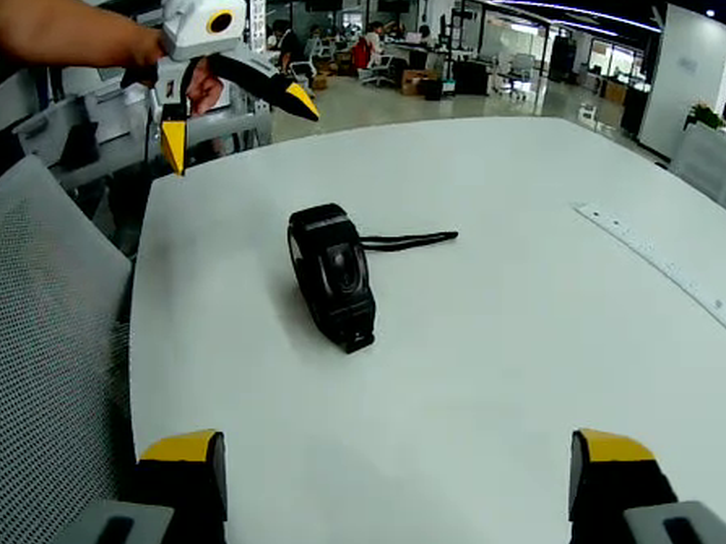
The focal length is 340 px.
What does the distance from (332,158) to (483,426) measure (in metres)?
0.47

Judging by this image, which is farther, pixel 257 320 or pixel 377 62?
pixel 377 62

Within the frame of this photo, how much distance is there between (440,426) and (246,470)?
0.425 feet

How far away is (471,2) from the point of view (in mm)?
4397

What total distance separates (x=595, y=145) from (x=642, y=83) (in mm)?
5157

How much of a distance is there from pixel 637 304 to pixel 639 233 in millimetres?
184

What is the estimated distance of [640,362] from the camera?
223 mm

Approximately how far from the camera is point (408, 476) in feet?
0.59

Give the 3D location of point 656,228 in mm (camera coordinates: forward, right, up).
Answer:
(401, 470, 74)

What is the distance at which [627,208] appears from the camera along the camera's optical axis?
44.4 cm

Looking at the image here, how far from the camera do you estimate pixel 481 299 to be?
0.29 metres

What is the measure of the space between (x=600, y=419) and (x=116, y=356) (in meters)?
0.41

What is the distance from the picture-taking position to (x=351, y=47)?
450.3 cm

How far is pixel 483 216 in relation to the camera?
1.323ft

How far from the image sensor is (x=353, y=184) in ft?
1.54

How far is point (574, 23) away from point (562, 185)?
6447 millimetres

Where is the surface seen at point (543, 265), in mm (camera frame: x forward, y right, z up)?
(329, 191, 7)

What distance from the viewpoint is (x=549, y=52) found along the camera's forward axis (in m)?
4.37

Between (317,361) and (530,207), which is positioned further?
(530,207)

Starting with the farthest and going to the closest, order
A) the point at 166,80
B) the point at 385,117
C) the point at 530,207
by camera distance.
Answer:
the point at 385,117 > the point at 530,207 > the point at 166,80

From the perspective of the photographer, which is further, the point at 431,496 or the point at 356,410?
the point at 356,410

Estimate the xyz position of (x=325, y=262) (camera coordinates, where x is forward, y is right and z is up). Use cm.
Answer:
(22.9, -2.5, 0.6)

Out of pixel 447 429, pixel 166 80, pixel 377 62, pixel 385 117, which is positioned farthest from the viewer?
pixel 377 62
